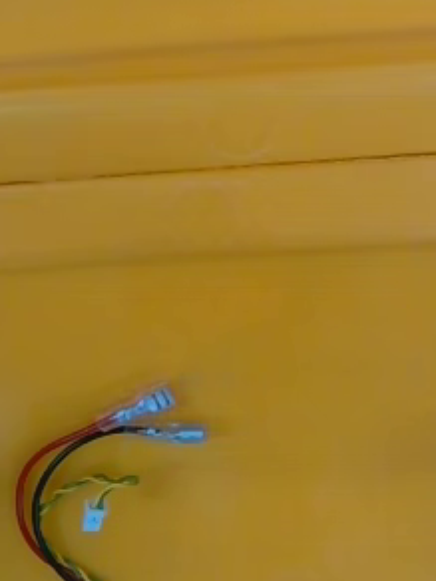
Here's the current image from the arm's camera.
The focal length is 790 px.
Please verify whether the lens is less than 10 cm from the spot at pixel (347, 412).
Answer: No.
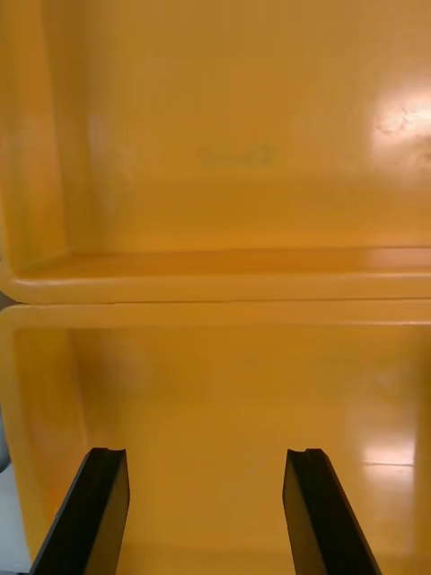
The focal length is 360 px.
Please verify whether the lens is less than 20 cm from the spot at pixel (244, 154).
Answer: No.
